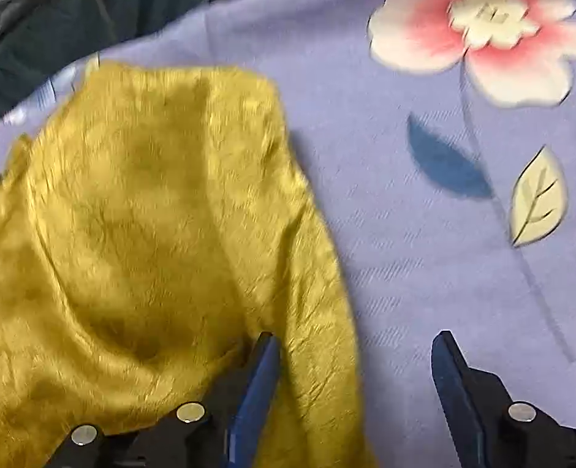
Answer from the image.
Is the spot at (x=51, y=229) located more distant from the camera compared to the spot at (x=460, y=195)? Format: JSON
=> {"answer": false}
Is the spot at (x=443, y=1) located more distant from the camera compared to the spot at (x=344, y=355)? Format: JSON
=> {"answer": true}
Is the spot at (x=347, y=364) located more distant from the camera compared to the spot at (x=192, y=42)? Format: JSON
=> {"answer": false}
Has the spot at (x=295, y=7) got more than 30 cm of space between it and the camera? Format: JSON
=> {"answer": false}
